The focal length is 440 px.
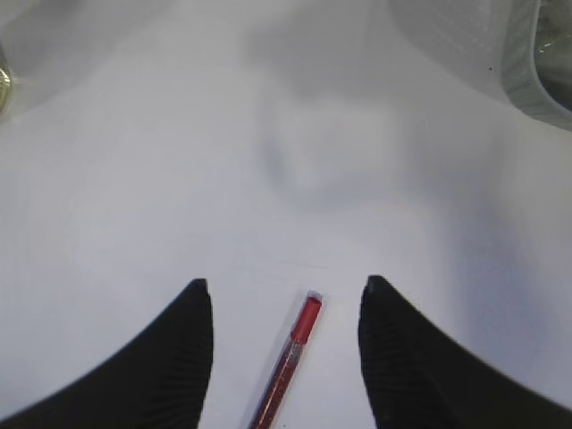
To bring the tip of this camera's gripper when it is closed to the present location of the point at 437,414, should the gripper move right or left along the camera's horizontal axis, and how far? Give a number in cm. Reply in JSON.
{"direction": "right", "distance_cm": 2.4}

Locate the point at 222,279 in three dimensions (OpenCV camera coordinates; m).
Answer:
(-0.052, 0.065, 0.349)

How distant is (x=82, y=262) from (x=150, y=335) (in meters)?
0.319

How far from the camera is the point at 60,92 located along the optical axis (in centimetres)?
36.1

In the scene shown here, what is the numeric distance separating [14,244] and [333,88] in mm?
300

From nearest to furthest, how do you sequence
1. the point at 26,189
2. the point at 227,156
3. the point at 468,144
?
the point at 468,144, the point at 227,156, the point at 26,189

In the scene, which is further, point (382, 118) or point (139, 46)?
point (139, 46)

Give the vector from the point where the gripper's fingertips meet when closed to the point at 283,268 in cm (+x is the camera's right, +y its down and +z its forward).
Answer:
(-0.2, 2.9, 21.8)

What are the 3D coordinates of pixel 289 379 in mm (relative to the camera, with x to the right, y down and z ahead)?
(1, 139, 338)

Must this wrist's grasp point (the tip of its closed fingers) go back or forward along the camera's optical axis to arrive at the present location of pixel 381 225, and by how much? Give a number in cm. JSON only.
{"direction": "forward", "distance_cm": 20.3}

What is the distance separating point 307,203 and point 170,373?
257 millimetres

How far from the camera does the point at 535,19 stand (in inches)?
8.61

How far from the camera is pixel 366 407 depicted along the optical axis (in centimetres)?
33.7

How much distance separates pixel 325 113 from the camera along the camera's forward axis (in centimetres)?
32.4

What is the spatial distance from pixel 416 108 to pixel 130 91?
221 mm

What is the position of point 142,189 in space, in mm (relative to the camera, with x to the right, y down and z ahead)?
(-117, -7, 355)

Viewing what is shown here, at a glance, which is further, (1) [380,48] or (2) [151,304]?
(2) [151,304]

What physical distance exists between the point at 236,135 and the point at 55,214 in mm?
170

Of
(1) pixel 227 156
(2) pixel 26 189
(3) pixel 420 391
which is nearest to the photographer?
(3) pixel 420 391

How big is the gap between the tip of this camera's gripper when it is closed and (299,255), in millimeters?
216

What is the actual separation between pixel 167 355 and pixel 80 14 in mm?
353

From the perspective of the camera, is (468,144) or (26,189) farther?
(26,189)

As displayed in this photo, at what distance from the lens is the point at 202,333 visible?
0.104 meters

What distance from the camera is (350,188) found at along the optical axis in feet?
1.069

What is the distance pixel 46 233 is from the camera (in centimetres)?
37.4

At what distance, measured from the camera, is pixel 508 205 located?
30.9 centimetres

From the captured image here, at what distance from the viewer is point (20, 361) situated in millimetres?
389
